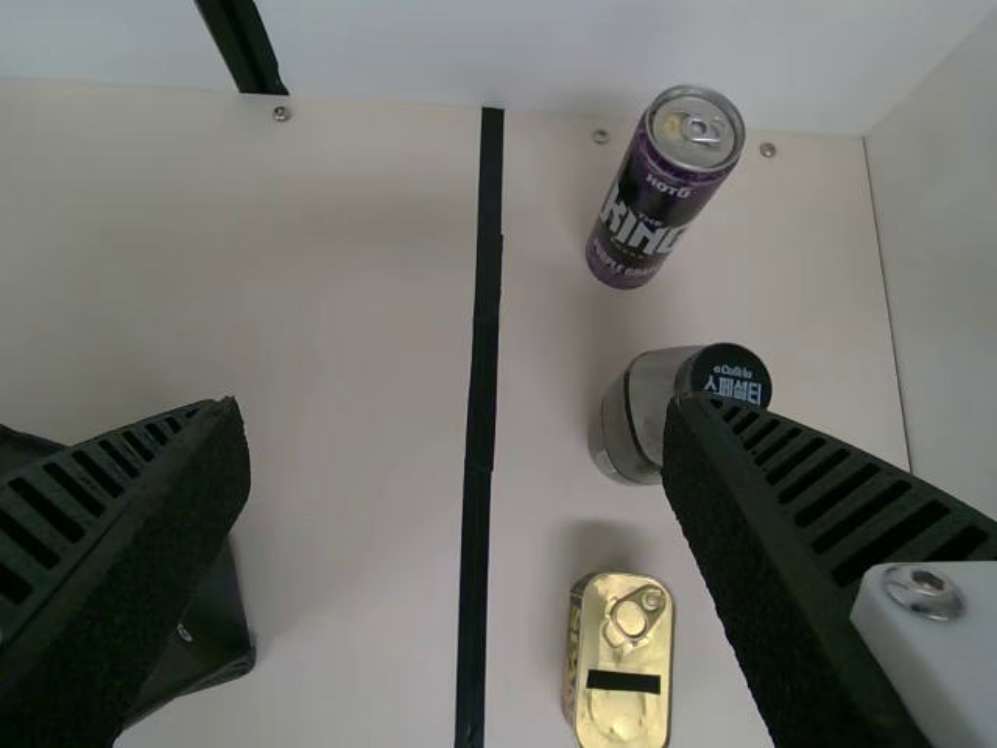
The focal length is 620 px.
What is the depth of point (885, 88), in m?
0.462
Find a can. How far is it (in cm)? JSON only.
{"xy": [687, 144], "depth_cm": 32.1}
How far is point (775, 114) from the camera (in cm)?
49.3
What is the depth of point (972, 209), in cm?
40.0
